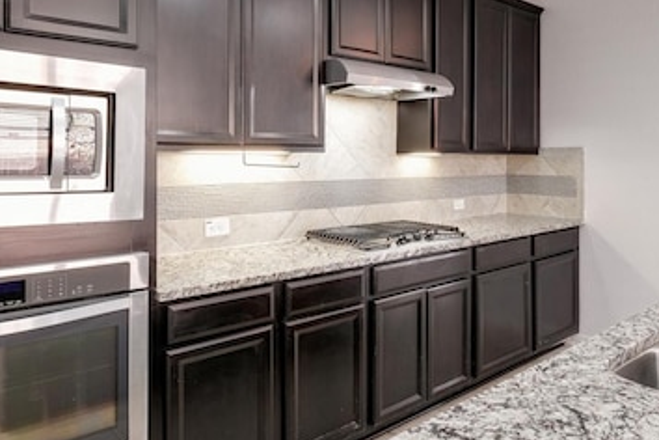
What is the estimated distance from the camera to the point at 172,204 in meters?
2.53

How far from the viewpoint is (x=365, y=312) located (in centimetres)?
253

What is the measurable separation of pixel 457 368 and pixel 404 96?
5.36ft

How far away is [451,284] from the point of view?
9.54ft

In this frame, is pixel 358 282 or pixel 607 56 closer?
pixel 358 282

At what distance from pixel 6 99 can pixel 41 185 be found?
0.89ft

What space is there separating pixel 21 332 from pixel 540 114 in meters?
3.55

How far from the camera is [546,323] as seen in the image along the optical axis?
353cm

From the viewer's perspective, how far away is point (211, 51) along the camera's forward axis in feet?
7.38

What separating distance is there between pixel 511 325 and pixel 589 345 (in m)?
2.16

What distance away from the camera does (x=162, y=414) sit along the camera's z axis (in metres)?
2.00

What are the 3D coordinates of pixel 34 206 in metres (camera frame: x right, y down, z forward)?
(-0.88, -0.05, 1.67)

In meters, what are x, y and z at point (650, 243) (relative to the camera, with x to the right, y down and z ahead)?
(2.18, 0.16, 3.29)

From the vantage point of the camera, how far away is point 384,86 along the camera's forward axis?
8.79ft

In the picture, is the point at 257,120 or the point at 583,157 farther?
the point at 583,157

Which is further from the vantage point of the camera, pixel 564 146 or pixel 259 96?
pixel 564 146

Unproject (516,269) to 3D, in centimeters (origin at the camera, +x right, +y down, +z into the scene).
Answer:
(122, 31, 327)

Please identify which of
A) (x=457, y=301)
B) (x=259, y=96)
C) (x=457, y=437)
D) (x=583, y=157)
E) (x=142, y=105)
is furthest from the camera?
(x=583, y=157)

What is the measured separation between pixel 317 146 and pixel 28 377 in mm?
1493

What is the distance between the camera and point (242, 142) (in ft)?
7.83

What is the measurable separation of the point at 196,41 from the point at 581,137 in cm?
282

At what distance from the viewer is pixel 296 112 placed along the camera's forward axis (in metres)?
2.54

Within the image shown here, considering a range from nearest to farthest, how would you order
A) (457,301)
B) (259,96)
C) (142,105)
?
(142,105), (259,96), (457,301)
